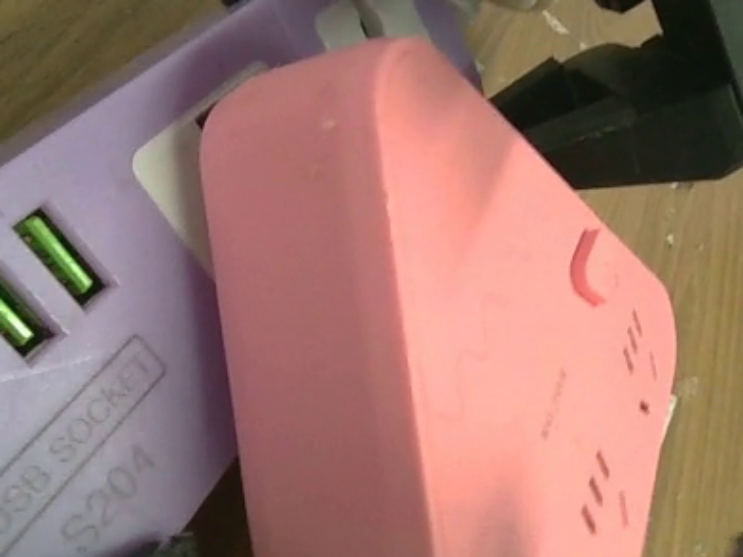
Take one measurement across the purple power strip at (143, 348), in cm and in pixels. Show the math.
True size ≈ 4.8 cm
Edges: (16, 144), (221, 474)
Size in pixels = √((221 - 16)² + (474 - 144)²) = 388 px
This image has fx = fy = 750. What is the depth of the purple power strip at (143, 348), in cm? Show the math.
Distance = focal length × true size / size in pixels = 750 × 4.8 / 388 = 9.3 cm
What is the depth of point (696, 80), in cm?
14.6
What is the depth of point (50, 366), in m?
0.084
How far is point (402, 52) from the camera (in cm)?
9.4
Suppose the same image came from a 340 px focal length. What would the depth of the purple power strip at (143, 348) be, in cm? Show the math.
Distance = focal length × true size / size in pixels = 340 × 4.8 / 388 = 4.2 cm
